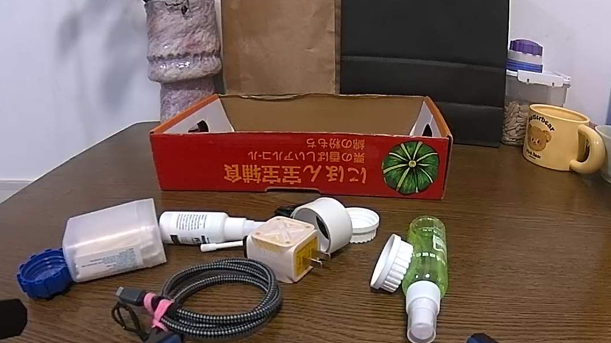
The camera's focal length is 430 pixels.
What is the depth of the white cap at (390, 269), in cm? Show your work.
Physical span: about 3.9 cm
Edges: (381, 291), (403, 240)
Span in the image = sqrt((403 - 381)^2 + (291 - 240)^2) = 56 px
Distance = focal length * physical span / span in the image = 430 * 3.9 / 56 = 29.9 cm
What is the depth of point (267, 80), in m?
0.694
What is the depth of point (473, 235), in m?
0.385
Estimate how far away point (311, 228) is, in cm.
33.0
